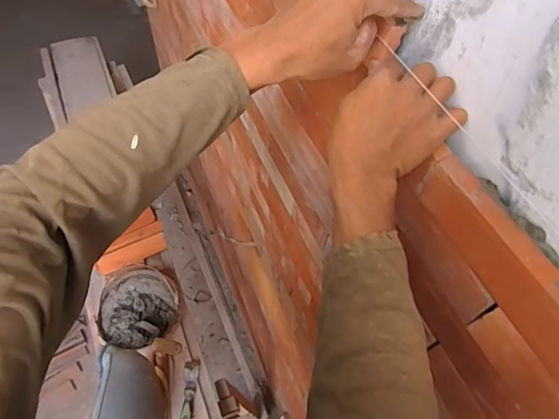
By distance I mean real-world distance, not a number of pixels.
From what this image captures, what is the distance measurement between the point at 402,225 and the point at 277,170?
1.361 feet

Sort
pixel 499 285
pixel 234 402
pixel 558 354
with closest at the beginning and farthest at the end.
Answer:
pixel 558 354 < pixel 499 285 < pixel 234 402

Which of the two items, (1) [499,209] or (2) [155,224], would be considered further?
(2) [155,224]

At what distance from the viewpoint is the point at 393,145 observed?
0.368 m

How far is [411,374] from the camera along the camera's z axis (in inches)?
13.43

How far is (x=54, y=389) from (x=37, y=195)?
7.548ft

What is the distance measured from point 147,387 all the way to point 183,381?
1.607 feet

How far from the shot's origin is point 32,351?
0.918 feet

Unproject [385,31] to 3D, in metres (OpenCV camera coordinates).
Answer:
(0.096, -0.163, 0.392)

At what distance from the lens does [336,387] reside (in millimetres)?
345

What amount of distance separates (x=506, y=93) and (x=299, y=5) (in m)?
0.175

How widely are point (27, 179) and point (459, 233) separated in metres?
0.355

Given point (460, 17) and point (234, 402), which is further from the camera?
point (234, 402)

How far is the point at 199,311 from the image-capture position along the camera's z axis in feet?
7.848

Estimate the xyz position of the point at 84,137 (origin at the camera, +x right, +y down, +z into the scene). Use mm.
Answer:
(-144, -53, 307)

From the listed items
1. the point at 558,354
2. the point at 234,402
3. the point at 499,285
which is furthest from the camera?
the point at 234,402

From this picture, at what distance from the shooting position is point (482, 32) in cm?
34.1

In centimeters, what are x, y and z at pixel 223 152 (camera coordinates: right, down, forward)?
(-17.1, -17.6, 128.9)

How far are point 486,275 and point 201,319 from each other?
7.001 ft

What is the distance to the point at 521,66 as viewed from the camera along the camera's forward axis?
318 millimetres

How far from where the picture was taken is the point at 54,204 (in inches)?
11.78

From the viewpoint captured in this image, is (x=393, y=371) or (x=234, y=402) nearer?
(x=393, y=371)

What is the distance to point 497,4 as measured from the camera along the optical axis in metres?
0.320
